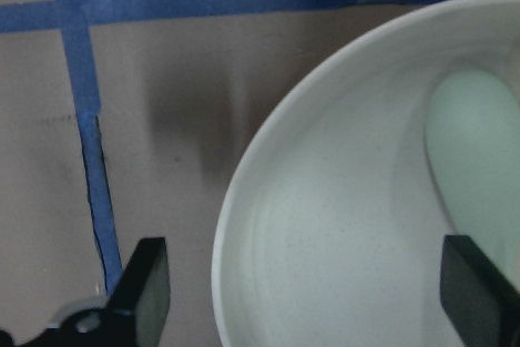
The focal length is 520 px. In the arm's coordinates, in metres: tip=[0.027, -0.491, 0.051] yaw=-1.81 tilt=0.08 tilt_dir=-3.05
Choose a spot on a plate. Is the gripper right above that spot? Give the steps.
Plate: pixel (333, 220)
Spot straight below the gripper: (296, 195)
Offset right in the picture ≈ 0.015 m
Offset up in the picture ≈ -0.012 m
Picture right, in the arm's axes = (cos(yaw), sin(yaw)) = (cos(-1.81), sin(-1.81)) = (-0.237, -0.972)
Picture up, in the arm's axes = (-sin(yaw), cos(yaw)) = (0.972, -0.237)
Move = offset right * picture right + offset up * picture up = 0.015 * (-0.237, -0.972) + (-0.012) * (0.972, -0.237) = (-0.015, -0.012) m
New position = tip + move = (0.027, -0.491) + (-0.015, -0.012) = (0.012, -0.503) m
Distance to move = sqrt((-0.015)^2 + (-0.012)^2) = 0.019 m
Lined up (within 0.02 m)? 0.019 < 0.02, so yes
